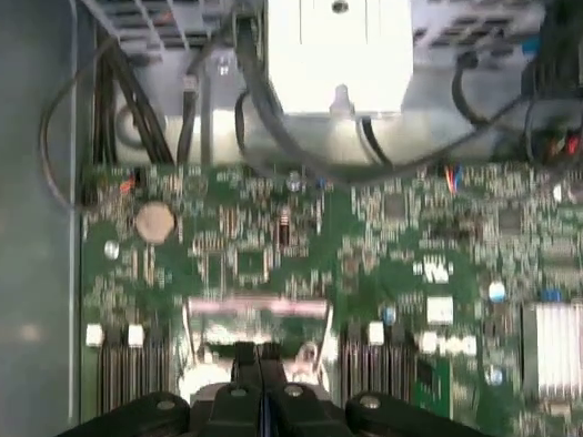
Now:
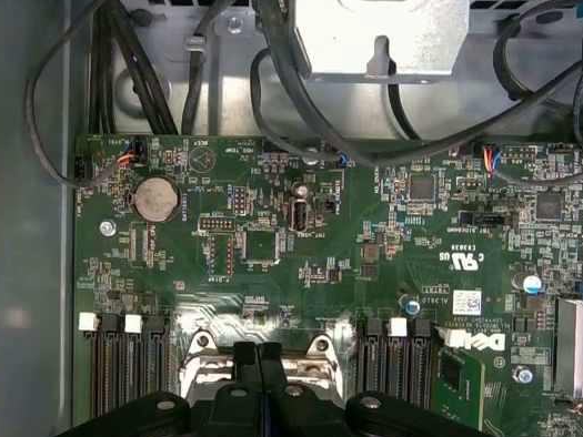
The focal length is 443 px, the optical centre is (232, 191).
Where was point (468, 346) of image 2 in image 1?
[442, 350]
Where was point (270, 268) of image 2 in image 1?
[260, 284]
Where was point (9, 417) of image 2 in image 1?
[25, 421]
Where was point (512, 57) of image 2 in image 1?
[469, 88]
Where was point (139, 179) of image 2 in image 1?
[139, 204]
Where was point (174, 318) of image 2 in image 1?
[173, 330]
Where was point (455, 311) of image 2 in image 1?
[429, 318]
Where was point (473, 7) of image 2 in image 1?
[434, 46]
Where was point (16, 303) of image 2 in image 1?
[27, 320]
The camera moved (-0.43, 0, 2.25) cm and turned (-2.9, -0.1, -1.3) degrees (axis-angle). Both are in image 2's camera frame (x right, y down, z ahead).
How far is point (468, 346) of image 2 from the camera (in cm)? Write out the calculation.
Same point in image 1: (442, 350)
Lens distortion: small
Corrected for the turn = (442, 350) rotated by (2.9, 0.1, 1.3) degrees = (436, 330)
Shift in x = 436 - 468 = -32 px
Pixels from centre = 436 - 232 = 204 px
Depth = (focal length * move right - pixels from centre * move ahead) / shift = (443 * (-0.43) - 204 * 2.25) / (-32) = (-190.49 - 459) / (-32) = -649.49 / (-32) = 20.3 cm
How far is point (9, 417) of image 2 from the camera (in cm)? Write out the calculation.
Same point in image 1: (25, 421)
Lens distortion: small
Corrected for the turn = (25, 421) rotated by (2.9, 0.1, 1.3) degrees = (26, 388)
Shift in y = 388 - 417 = -29 px
Pixels from centre = 388 - 191 = 197 px
Depth = (focal length * move down - pixels from centre * move ahead) / shift = (443 * 0 - 197 * 2.25) / (-29) = (0 - 443.25) / (-29) = -443.25 / (-29) = 15.3 cm
